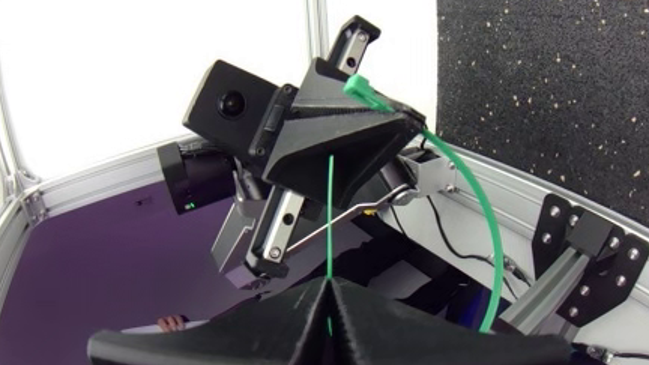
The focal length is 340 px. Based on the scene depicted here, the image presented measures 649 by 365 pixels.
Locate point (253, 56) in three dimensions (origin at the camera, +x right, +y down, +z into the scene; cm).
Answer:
(-16.3, -28.8, 73.2)

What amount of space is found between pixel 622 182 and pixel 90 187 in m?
0.878

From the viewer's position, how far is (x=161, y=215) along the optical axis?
230.2 cm

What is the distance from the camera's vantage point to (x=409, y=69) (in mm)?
567

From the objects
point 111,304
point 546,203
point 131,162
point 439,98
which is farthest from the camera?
point 111,304

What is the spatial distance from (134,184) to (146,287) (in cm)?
149.7

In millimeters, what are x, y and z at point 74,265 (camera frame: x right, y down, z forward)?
(-1626, 516, 1732)

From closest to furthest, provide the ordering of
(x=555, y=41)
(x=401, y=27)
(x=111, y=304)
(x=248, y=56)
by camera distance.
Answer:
1. (x=555, y=41)
2. (x=401, y=27)
3. (x=248, y=56)
4. (x=111, y=304)

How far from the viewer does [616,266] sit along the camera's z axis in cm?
27.8

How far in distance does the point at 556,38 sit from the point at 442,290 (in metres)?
1.328

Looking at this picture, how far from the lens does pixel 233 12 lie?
67.2 centimetres

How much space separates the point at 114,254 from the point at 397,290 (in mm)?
1764

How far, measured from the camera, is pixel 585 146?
0.319 metres

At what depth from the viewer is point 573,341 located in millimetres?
381

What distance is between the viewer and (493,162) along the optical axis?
1.471 feet

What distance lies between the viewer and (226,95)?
0.190 meters

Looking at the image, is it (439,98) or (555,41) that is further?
(439,98)

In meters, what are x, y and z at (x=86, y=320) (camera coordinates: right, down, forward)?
(-1.422, 0.801, 1.543)

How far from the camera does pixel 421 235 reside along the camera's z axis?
65.7 cm

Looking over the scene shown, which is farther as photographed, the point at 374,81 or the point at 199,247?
the point at 199,247

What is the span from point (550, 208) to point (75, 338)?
7.554ft

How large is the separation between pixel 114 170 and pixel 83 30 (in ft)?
0.998
